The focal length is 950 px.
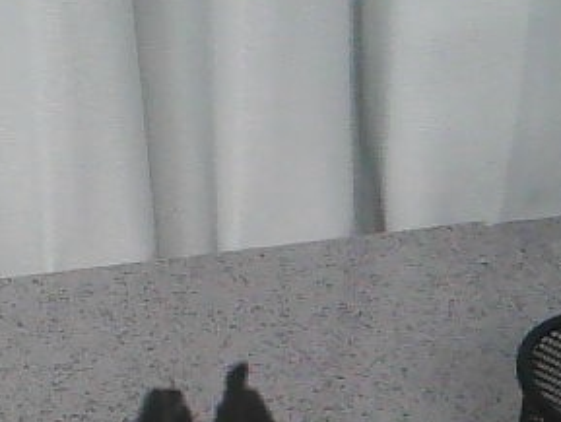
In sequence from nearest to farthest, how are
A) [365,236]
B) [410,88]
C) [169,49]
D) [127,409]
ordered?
[127,409], [169,49], [410,88], [365,236]

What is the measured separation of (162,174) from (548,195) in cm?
26.3

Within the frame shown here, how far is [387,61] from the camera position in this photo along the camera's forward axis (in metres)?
0.587

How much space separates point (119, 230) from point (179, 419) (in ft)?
1.589

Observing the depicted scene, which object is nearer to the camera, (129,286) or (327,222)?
(129,286)

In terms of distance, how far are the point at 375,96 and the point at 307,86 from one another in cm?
5.0

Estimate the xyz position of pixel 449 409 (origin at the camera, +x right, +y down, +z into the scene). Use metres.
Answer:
(0.083, 0.098, 0.486)

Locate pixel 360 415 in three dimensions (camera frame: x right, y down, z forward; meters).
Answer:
(0.039, 0.100, 0.478)

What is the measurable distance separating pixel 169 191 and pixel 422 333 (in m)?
0.177

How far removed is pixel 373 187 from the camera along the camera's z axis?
63.6cm

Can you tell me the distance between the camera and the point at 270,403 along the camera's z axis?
482mm

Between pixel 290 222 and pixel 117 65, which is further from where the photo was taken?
pixel 290 222

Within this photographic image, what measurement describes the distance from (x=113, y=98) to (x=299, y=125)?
120mm

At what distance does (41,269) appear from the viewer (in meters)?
0.583

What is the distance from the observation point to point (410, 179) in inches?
24.55

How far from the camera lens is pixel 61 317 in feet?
1.761

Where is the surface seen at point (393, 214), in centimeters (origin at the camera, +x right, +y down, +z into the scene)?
(7.4, 0.2, 63.8)

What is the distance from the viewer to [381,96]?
1.967 feet

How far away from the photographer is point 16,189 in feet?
1.834

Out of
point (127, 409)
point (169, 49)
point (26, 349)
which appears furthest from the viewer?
point (169, 49)

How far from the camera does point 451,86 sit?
59.3cm

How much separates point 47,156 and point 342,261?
0.195 metres
